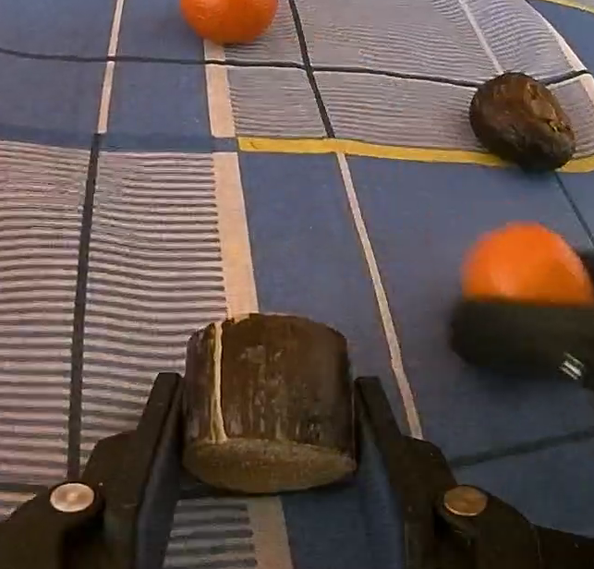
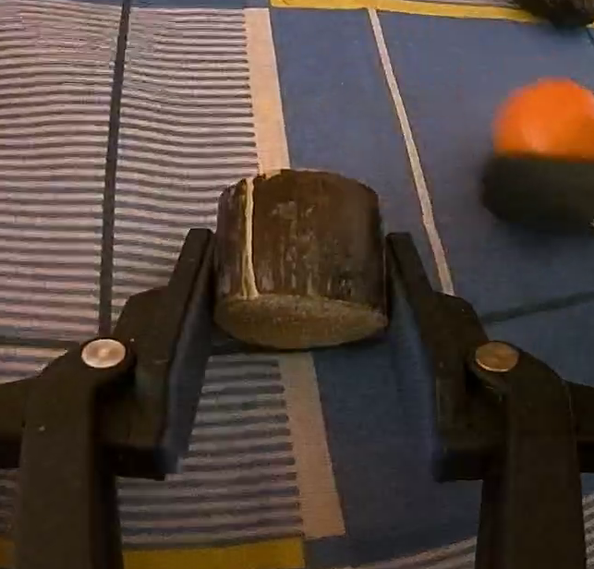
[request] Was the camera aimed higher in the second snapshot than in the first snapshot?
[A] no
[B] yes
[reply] [A]
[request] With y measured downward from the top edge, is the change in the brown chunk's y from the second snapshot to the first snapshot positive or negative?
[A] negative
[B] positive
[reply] [B]
